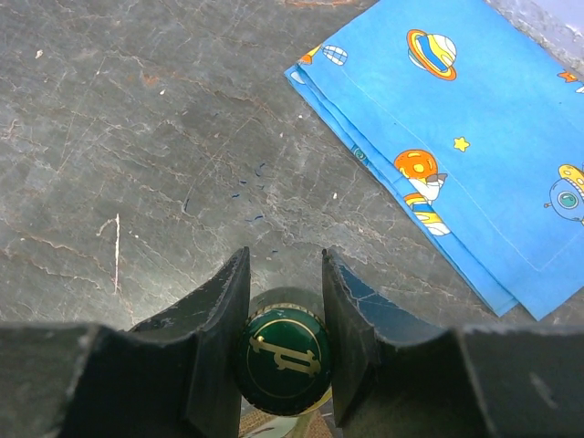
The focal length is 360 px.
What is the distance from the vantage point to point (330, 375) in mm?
98

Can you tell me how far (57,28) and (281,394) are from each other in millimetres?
433

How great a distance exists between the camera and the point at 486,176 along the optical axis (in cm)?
28.0

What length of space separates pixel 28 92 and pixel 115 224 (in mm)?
172

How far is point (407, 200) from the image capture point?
0.922ft

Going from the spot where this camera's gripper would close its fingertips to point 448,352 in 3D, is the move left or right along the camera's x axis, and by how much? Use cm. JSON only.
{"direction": "right", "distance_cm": 1.8}

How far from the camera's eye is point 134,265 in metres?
0.29

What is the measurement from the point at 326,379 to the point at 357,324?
30 mm

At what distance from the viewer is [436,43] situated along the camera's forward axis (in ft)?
1.02

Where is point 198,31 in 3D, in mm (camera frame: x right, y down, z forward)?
(-92, -186, 348)

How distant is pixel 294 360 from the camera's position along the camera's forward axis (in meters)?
0.10

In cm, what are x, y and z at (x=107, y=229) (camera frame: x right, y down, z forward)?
(-15.8, 0.8, 30.3)

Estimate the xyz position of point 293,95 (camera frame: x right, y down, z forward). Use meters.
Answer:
(0.001, -0.113, 0.322)

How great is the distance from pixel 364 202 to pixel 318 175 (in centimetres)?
4.5

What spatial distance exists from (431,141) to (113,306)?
0.29 metres

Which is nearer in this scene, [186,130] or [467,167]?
[467,167]

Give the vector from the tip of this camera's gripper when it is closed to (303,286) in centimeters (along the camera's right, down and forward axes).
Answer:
(1.1, 3.5, 12.9)

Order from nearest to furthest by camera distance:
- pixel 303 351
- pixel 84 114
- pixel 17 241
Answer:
pixel 303 351
pixel 17 241
pixel 84 114

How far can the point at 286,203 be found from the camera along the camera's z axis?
29.7 cm

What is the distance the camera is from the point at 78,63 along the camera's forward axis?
35.0 cm

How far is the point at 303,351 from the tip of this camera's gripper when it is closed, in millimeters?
56

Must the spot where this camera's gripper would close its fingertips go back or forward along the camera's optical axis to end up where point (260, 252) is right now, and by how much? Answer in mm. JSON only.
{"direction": "forward", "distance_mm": 138}

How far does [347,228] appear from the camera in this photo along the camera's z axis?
0.29m

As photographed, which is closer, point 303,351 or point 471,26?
point 303,351

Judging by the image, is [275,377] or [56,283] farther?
[56,283]

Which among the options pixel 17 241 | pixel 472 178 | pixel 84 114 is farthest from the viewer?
pixel 84 114

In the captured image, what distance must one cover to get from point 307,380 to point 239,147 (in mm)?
248
